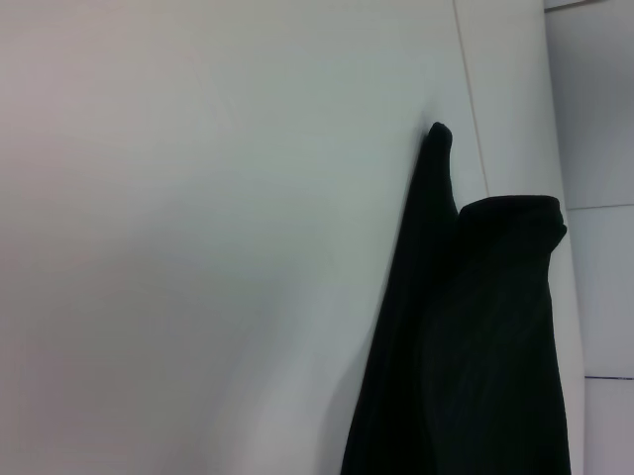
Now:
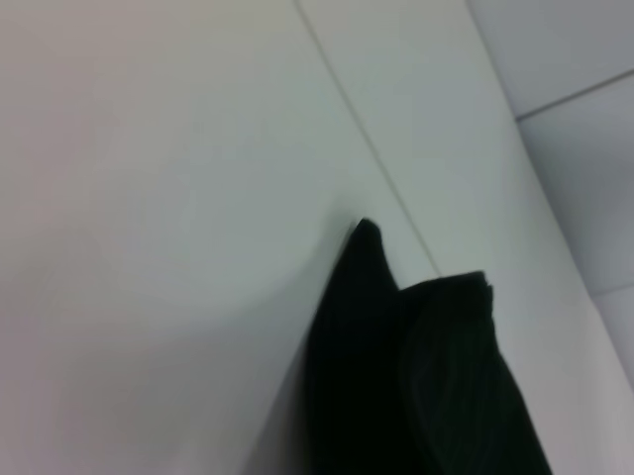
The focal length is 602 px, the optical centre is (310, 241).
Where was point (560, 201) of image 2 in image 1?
[563, 108]
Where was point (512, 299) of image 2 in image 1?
[514, 167]
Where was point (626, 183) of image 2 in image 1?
[632, 102]
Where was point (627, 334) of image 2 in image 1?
[587, 254]
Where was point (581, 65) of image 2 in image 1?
out of view
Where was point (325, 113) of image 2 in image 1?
out of view
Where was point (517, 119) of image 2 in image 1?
[546, 10]
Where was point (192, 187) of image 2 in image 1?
out of view
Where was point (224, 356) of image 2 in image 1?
[301, 28]
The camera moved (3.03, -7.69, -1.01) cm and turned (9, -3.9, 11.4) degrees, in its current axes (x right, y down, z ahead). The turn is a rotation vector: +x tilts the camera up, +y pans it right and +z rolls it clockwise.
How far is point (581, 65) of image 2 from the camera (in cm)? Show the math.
In image 1: out of view, so can't triangulate
Depth by eye ≈ 85.5 cm
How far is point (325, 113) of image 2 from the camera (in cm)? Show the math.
In image 1: out of view, so can't triangulate
Depth by eye ≈ 34.9 cm
